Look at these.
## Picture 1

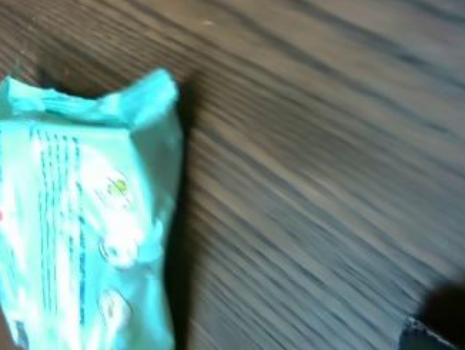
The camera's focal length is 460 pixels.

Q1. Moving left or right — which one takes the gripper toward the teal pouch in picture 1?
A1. left

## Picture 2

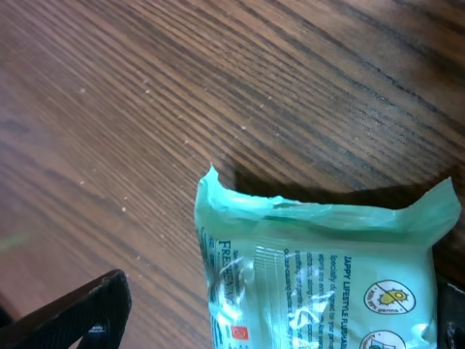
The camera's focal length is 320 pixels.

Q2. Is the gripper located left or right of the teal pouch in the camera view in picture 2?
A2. left

